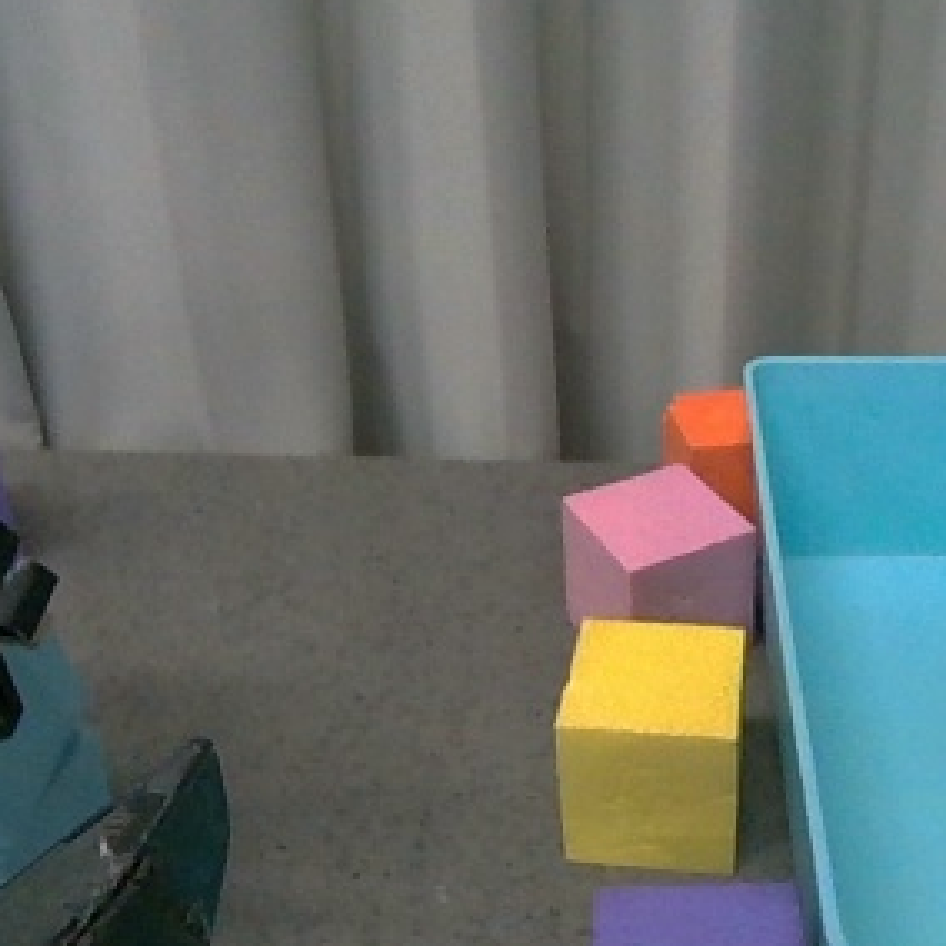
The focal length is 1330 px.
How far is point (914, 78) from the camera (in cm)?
64.8
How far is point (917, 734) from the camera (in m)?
0.517
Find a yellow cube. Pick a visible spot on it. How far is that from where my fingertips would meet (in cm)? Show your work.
Where the fingertips would meet: at (738, 777), depth ≈ 10.0 cm
Yellow cube: at (651, 711), depth ≈ 43.4 cm
Forward = object depth - fingertip depth = 43.4 - 10.0 = 33.4 cm
Right of the fingertips ≈ -0.2 cm
Down from the fingertips ≈ 5.3 cm
Straight-line distance = √(forward² + right² + down²) = √(33.4² + (-0.2)² + 5.3²) = 33.8 cm
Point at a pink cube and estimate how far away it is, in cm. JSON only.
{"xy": [657, 547], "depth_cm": 52.4}
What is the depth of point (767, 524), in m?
0.474
